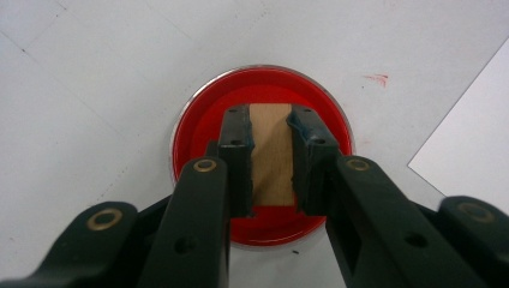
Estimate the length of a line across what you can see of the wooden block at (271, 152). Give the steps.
Physical size ~ 3.6 cm
Opposite edges: (270, 104), (274, 206)
Size in pixels = sqrt((274 - 270)**2 + (206 - 104)**2) = 102 px
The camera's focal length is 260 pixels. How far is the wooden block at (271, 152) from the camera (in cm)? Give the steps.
Depth = focal length * physical size / size in pixels = 260 * 3.6 / 102 = 9.2 cm
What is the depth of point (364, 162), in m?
0.073
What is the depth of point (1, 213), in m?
0.124
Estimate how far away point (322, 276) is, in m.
0.117
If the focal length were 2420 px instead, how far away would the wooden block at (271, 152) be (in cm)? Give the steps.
Depth = focal length * physical size / size in pixels = 2420 * 3.6 / 102 = 85.4 cm
